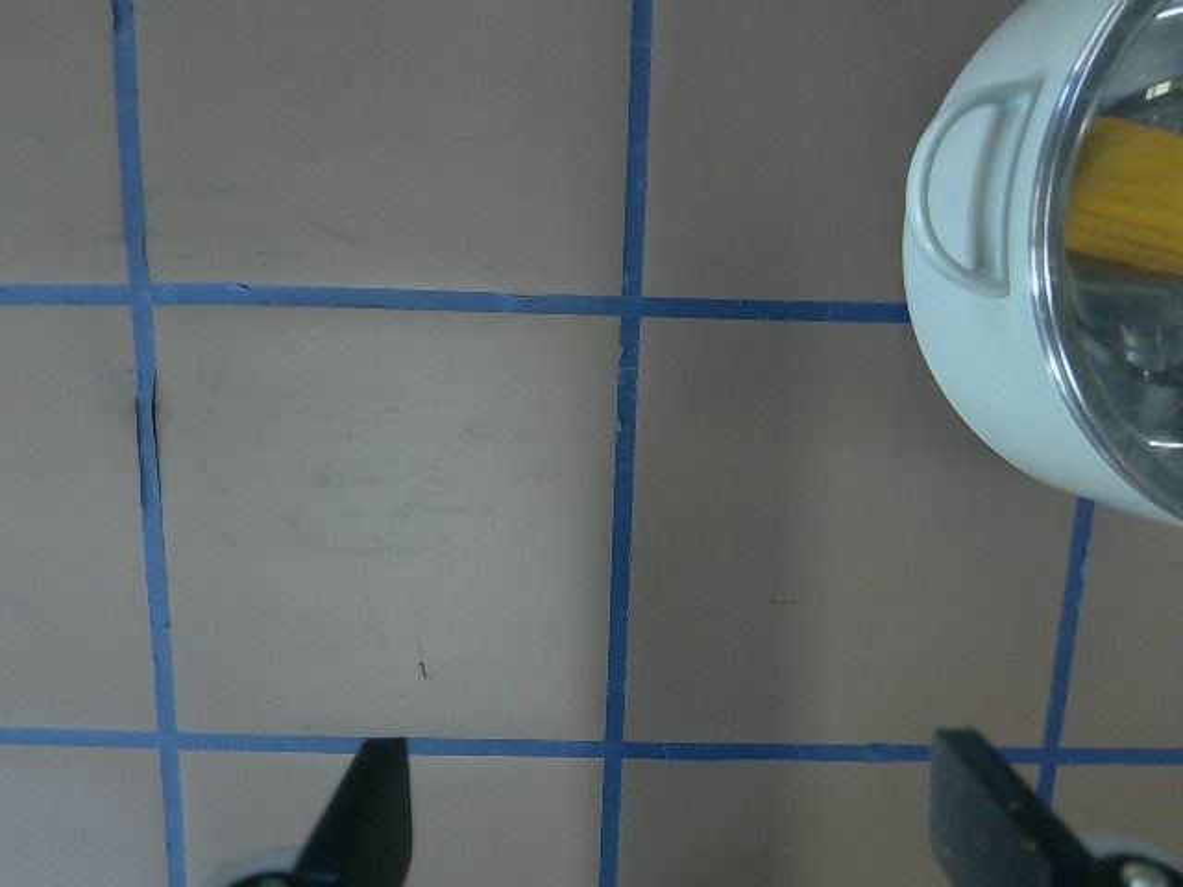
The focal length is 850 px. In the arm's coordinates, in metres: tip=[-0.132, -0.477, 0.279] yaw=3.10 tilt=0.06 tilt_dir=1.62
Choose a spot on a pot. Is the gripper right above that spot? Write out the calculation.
Pot: at (1054, 350)
Going straight down, the gripper lands at: (618, 466)
Error right in the picture ≈ 0.146 m
Error up in the picture ≈ 0.067 m
Picture right, in the arm's axes = (cos(yaw), sin(yaw)) = (cos(3.10), sin(3.10)) = (-0.999, 0.042)
Picture up, in the arm's axes = (-sin(yaw), cos(yaw)) = (-0.042, -0.999)
Move = error right × picture right + error up × picture up = 0.146 × (-0.999, 0.042) + 0.067 × (-0.042, -0.999) = (-0.149, -0.061) m
Goal = tip + move = (-0.132, -0.477) + (-0.149, -0.061) = (-0.281, -0.538) m
Length of the move = √((-0.149)² + (-0.061)²) = 0.161 m
Lined up (within 0.02 m)? 0.161 ≥ 0.02, so no
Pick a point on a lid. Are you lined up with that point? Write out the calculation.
Lid: at (1128, 361)
Going straight down, the gripper lands at: (618, 466)
Error right in the picture ≈ 0.232 m
Error up in the picture ≈ 0.056 m
Picture right, in the arm's axes = (cos(yaw), sin(yaw)) = (cos(3.10), sin(3.10)) = (-0.999, 0.042)
Picture up, in the arm's axes = (-sin(yaw), cos(yaw)) = (-0.042, -0.999)
Move = error right × picture right + error up × picture up = 0.232 × (-0.999, 0.042) + 0.056 × (-0.042, -0.999) = (-0.234, -0.046) m
Goal = tip + move = (-0.132, -0.477) + (-0.234, -0.046) = (-0.366, -0.523) m
Length of the move = √((-0.234)² + (-0.046)²) = 0.238 m
Lined up (within 0.02 m)? 0.238 ≥ 0.02, so no
